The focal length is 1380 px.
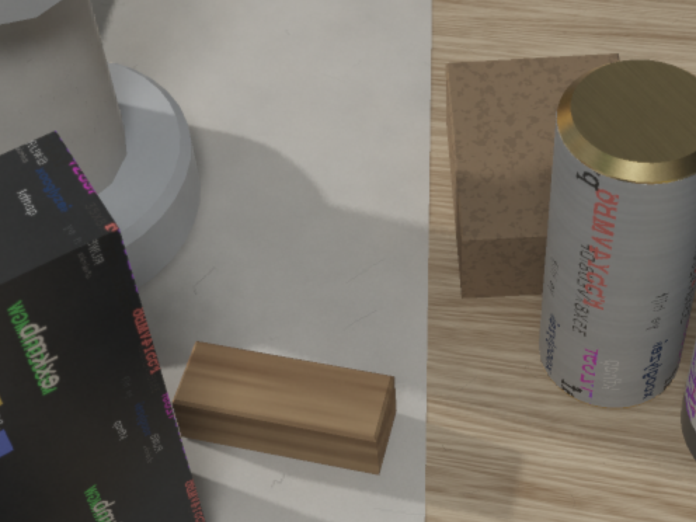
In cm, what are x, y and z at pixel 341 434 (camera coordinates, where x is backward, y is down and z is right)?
(-48.8, 6.1, -0.2)

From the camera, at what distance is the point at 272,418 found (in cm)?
49.3

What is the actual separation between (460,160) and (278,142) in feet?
0.329

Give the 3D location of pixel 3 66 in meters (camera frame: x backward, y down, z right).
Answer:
(-0.482, -0.068, -0.121)

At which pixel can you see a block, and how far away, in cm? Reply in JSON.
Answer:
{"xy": [286, 407], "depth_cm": 49.5}

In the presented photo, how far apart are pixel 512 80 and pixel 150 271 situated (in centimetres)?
16.9

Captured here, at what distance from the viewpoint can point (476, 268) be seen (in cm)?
53.7

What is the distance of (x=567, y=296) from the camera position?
0.475 metres

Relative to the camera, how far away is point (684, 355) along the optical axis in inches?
20.85

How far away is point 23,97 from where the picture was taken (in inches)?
19.52

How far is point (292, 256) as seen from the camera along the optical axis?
0.571 m

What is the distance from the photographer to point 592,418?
51.5 cm

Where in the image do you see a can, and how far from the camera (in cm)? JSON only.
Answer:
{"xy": [627, 228], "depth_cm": 43.1}

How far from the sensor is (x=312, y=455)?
50.5 centimetres
